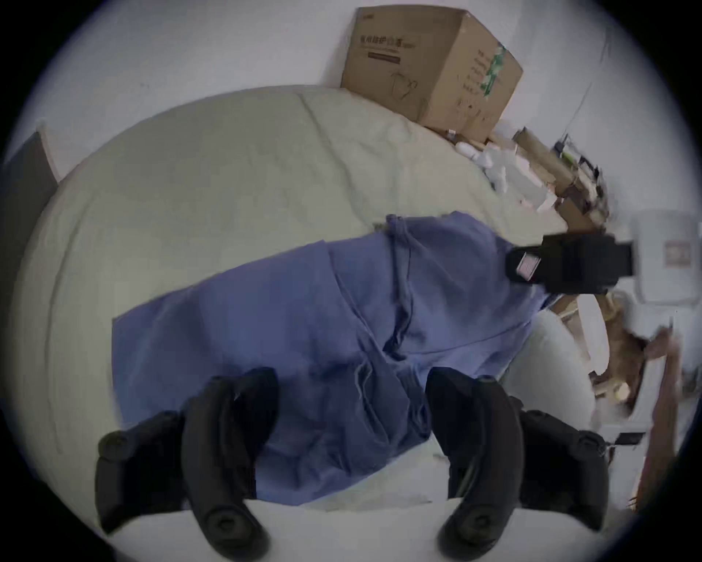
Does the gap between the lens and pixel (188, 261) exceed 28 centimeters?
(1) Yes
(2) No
(2) No

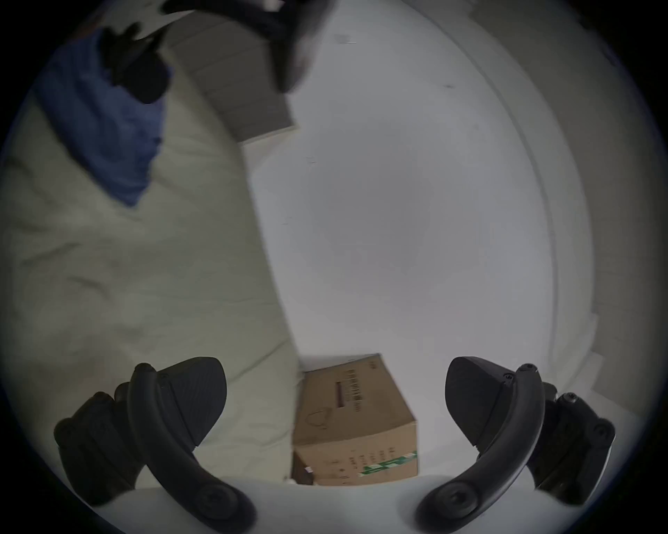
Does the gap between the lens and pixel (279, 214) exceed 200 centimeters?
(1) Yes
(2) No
(2) No

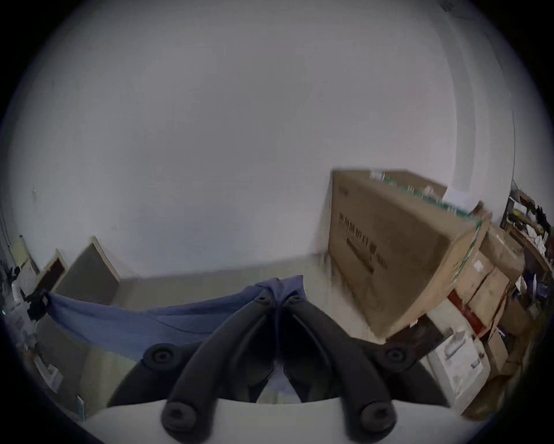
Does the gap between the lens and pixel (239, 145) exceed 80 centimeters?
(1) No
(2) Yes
(1) No

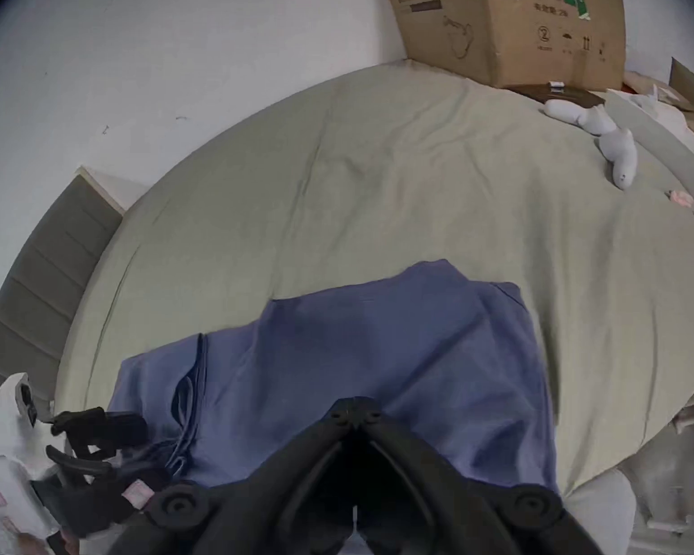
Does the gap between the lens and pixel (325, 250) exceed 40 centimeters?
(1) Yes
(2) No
(2) No

